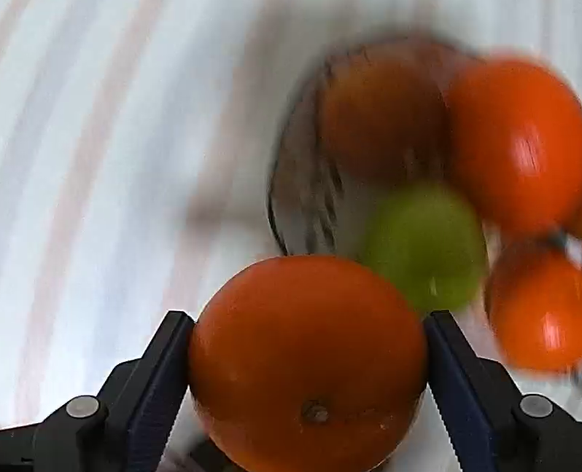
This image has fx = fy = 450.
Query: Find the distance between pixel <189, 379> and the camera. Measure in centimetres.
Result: About 10.5cm
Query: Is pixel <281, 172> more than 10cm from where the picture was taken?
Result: Yes
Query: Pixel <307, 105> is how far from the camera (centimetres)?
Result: About 22.5cm
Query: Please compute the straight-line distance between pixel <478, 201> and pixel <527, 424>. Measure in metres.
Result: About 0.149m
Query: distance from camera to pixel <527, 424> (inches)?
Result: About 2.6in
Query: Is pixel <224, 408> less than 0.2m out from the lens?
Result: Yes
